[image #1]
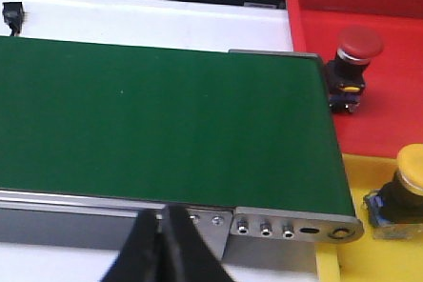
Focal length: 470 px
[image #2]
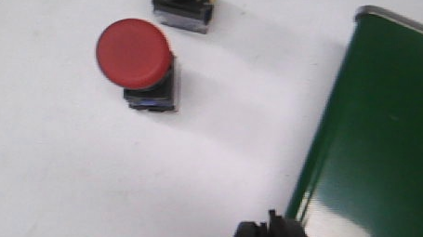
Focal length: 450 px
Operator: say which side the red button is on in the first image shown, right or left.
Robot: right
